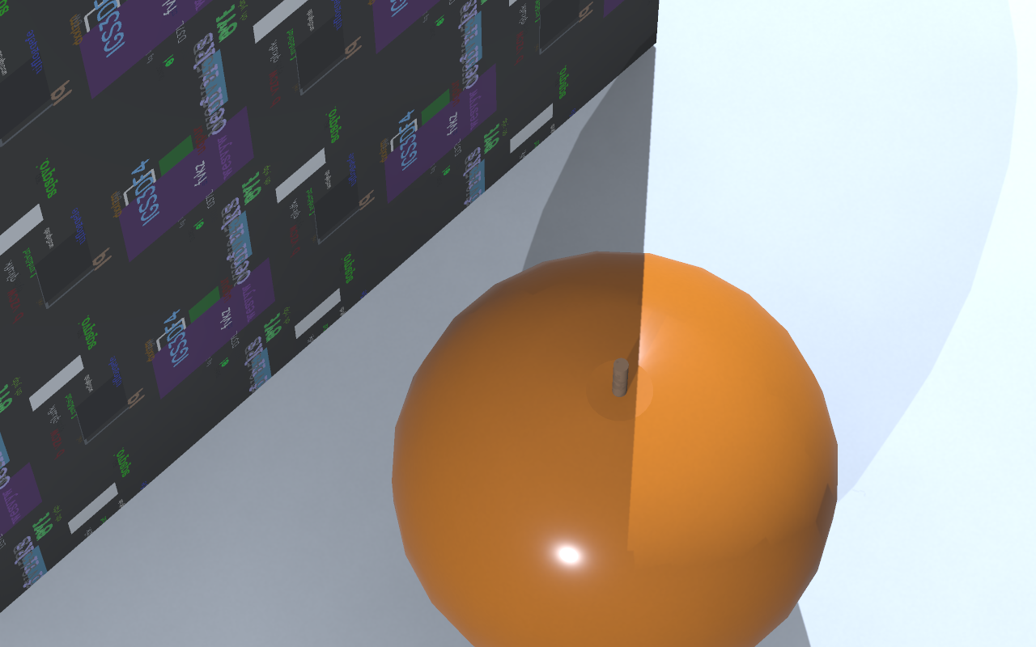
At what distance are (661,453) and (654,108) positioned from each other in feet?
0.409

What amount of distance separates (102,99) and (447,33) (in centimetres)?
9.7

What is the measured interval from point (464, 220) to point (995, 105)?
107 millimetres

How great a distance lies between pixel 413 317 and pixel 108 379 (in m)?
0.082

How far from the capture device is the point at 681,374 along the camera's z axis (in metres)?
0.593

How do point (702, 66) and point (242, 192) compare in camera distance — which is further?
point (702, 66)

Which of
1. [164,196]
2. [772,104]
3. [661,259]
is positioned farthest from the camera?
[772,104]

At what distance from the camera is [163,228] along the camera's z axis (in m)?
0.586

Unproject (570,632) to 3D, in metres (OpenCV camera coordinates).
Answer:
(0.009, 0.052, 0.595)

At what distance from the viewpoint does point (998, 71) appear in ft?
2.289

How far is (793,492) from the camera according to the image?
598 millimetres

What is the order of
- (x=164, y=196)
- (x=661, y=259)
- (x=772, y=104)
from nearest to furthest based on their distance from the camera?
(x=164, y=196) < (x=661, y=259) < (x=772, y=104)

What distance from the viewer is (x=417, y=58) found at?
0.616 meters

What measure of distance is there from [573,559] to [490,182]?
0.118 metres

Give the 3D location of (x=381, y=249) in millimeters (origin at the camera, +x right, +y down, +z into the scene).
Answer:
(-26, -14, 666)

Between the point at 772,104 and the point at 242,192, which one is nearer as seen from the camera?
the point at 242,192

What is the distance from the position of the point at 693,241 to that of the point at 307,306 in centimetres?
7.7

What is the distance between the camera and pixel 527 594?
593mm

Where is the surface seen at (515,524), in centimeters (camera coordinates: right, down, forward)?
(0.0, 3.3, 58.9)

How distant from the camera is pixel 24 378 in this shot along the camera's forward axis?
0.586 meters

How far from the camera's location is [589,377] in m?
0.591

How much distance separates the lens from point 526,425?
0.590m
